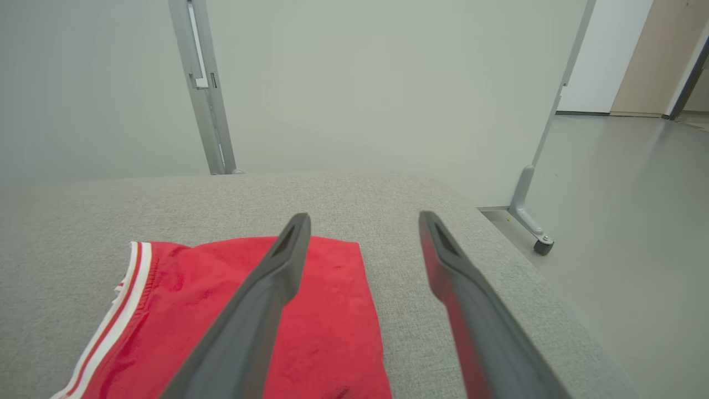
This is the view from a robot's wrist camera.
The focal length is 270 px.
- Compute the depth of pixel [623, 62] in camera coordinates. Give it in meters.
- 2.442 m
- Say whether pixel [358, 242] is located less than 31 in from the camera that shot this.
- Yes
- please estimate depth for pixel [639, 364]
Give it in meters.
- 0.570 m
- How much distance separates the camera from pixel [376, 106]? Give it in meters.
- 0.768 m
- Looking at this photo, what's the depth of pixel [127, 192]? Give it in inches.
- 16.0 in
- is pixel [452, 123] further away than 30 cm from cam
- Yes
